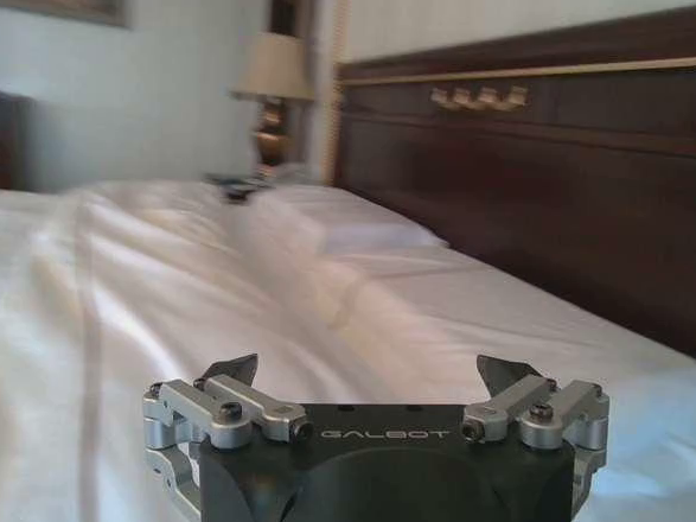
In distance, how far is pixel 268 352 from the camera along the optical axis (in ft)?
1.589

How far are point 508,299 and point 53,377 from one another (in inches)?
27.69

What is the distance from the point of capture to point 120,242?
781mm

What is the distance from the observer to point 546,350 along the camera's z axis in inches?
25.73

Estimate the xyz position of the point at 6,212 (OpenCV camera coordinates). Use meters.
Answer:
(-0.856, -0.121, 1.151)

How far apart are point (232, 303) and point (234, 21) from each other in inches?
126.66

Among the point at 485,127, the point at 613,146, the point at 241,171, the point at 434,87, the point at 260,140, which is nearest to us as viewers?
the point at 613,146

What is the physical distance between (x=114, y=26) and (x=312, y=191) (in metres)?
2.255

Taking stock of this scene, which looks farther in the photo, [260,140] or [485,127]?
[260,140]

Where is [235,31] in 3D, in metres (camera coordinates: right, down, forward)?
(-0.792, -1.619, 3.240)

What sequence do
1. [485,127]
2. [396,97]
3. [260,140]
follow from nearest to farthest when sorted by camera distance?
[485,127]
[396,97]
[260,140]

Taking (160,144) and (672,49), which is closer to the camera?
(672,49)

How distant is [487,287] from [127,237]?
0.672 m

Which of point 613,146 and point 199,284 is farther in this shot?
point 613,146

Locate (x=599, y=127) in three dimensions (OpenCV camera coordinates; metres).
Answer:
(0.459, -0.244, 0.840)

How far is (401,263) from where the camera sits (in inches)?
38.19

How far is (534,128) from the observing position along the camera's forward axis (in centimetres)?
98.4

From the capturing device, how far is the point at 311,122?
2.433 metres

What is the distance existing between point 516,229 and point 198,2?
2.993 meters

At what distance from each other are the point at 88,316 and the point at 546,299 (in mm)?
737

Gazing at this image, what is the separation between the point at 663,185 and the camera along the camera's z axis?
74.0 centimetres

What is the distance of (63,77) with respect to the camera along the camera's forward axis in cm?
294.2

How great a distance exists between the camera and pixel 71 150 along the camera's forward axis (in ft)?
10.115
